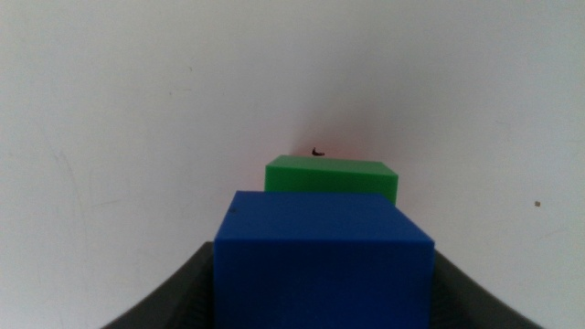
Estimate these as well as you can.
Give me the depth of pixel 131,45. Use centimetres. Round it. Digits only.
25
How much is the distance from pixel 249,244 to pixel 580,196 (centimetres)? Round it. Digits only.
23
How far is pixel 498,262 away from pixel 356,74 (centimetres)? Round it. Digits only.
14
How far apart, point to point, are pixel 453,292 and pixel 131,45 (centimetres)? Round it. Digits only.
23
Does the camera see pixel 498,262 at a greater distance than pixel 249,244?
Yes
